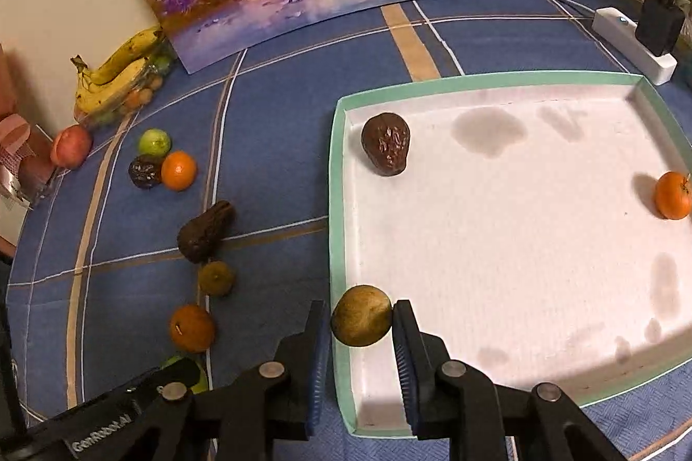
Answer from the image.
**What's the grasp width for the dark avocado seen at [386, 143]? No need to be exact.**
about 33 mm

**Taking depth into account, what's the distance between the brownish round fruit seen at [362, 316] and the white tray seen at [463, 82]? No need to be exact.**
about 195 mm

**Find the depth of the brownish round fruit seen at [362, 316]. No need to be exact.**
about 115 mm

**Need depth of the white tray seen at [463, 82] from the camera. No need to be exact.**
about 217 mm

